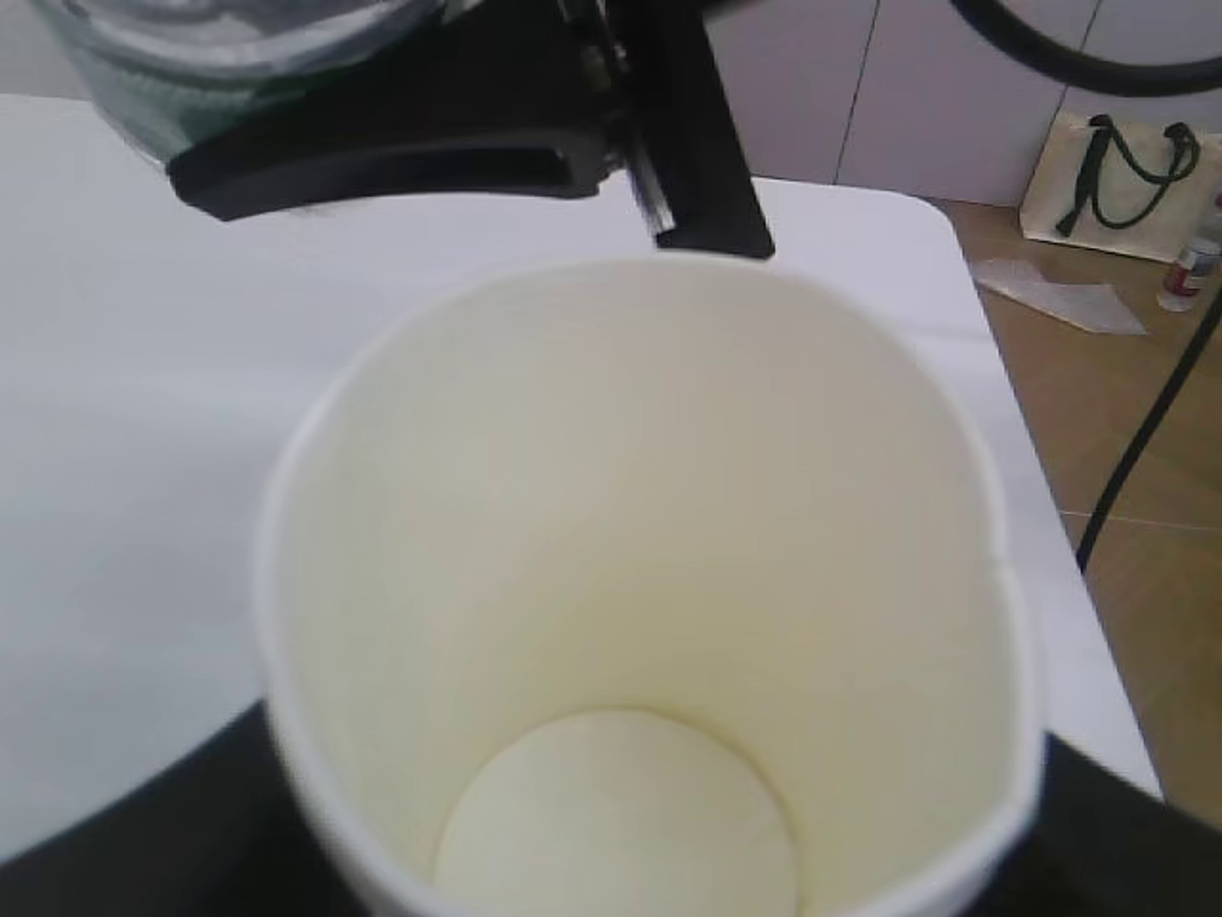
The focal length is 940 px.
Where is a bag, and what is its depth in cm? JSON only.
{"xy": [1127, 190], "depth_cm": 197.9}
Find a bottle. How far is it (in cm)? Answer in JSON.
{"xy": [1190, 272], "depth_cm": 180.6}
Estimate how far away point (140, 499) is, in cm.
29.0
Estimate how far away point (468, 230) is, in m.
0.432
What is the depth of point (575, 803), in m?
0.151
